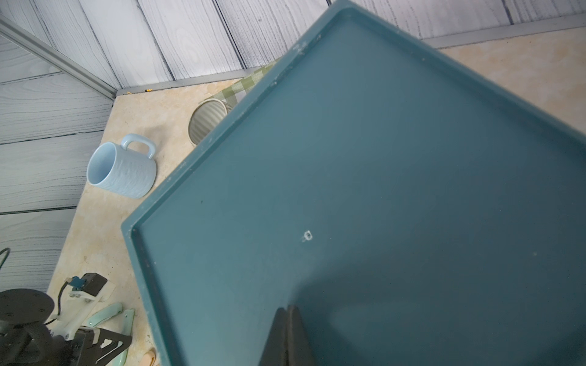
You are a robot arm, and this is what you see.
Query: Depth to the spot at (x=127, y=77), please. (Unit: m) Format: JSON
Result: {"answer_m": 0.584}
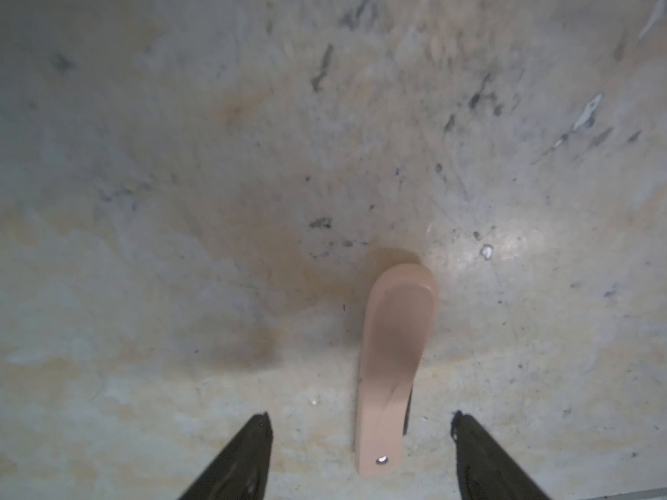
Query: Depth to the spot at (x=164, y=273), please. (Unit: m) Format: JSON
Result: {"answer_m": 0.097}
